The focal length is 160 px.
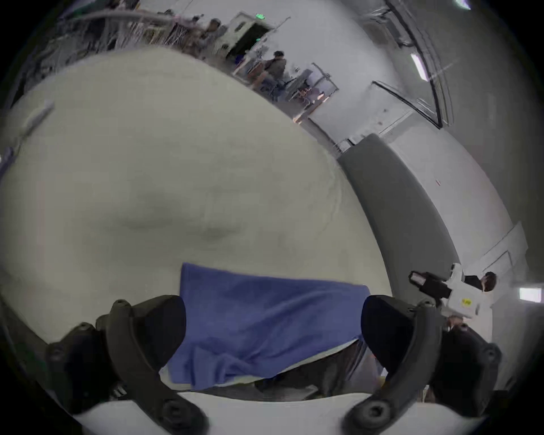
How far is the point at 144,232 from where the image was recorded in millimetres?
175

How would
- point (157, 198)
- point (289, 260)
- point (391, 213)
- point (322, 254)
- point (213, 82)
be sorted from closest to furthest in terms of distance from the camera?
point (157, 198)
point (289, 260)
point (322, 254)
point (213, 82)
point (391, 213)

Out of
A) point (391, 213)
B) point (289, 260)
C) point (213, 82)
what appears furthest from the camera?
point (391, 213)

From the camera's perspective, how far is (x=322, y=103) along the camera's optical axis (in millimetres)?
5775

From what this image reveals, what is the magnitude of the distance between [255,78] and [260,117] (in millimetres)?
3627

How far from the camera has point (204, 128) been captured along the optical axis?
366 millimetres

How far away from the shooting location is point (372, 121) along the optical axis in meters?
6.12

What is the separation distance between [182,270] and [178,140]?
10.66 inches

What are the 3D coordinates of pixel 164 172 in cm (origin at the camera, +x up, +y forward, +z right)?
(8.1, 23.6, -18.9)

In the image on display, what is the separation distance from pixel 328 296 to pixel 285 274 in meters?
0.13

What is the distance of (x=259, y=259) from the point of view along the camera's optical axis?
28.7cm

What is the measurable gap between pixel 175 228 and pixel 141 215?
0.06 meters

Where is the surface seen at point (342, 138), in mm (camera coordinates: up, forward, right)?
(4157, 7216, 3664)

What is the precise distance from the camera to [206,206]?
0.27 metres

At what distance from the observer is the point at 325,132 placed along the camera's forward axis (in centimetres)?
699.3

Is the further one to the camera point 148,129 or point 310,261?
point 310,261

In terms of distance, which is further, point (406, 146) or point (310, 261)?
point (406, 146)

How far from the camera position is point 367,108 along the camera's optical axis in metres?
5.67

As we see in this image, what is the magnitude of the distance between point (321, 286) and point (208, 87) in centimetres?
84.4

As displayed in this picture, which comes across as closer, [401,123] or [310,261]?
[310,261]

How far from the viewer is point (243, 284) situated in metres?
0.24

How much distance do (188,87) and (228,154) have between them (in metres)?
0.38

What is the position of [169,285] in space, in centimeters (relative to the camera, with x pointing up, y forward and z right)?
(-8.6, 17.0, -13.3)
